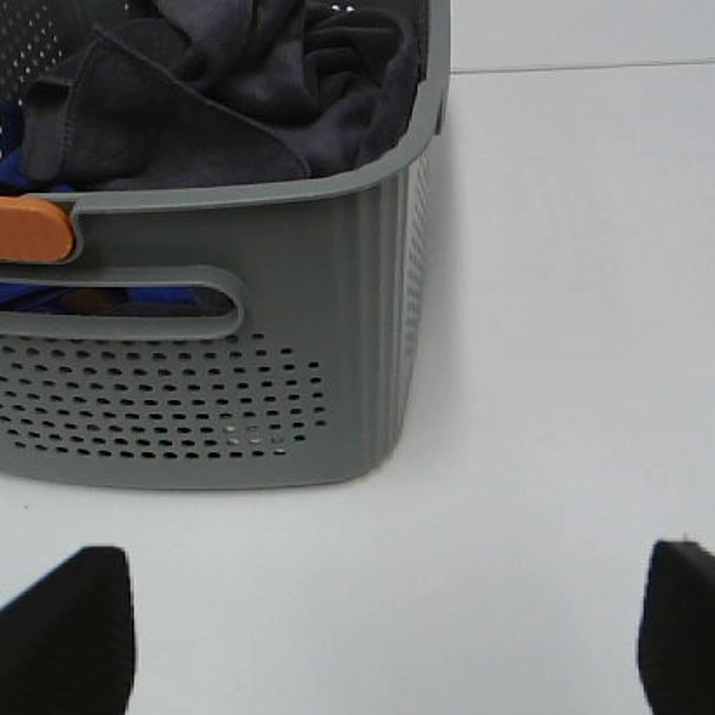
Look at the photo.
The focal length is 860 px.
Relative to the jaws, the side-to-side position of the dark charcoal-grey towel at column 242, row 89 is 78 mm to the left.
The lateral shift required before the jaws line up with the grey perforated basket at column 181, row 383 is 82 mm to the left.
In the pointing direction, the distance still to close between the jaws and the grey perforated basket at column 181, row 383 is 236 mm.
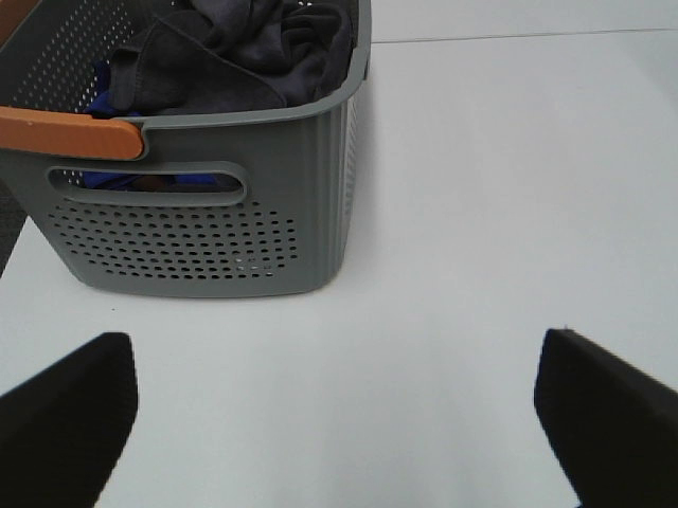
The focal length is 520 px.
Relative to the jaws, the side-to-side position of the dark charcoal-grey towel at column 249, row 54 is 78 mm to the left.
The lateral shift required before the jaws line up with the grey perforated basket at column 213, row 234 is 82 mm to the left.
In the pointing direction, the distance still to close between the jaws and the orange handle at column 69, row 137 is 186 mm.
